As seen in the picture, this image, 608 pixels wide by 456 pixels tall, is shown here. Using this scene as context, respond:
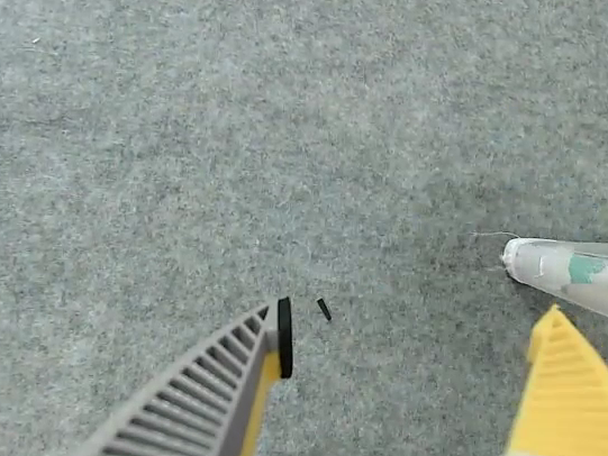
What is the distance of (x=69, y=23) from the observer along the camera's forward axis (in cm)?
27.5

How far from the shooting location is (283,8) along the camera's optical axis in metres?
0.29

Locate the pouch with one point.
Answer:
(604, 283)

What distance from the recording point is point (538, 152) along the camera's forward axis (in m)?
0.30

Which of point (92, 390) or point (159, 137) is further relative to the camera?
point (159, 137)

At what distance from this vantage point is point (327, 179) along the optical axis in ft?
0.91

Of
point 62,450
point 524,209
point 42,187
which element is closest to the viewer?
point 62,450

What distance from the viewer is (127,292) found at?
25.2cm

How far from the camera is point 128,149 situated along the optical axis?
26.6 cm

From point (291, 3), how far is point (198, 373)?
251mm

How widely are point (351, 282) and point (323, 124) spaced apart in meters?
0.09

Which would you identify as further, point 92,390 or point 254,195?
point 254,195

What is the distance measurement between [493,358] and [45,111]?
26.5 centimetres

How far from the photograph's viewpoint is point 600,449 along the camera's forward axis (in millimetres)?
79

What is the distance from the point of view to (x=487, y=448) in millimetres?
263

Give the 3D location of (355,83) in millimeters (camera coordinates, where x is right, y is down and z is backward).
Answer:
(29, -82, -292)

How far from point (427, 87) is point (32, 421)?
0.873 feet

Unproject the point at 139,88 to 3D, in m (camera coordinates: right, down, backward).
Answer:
(-0.087, -0.074, -0.273)
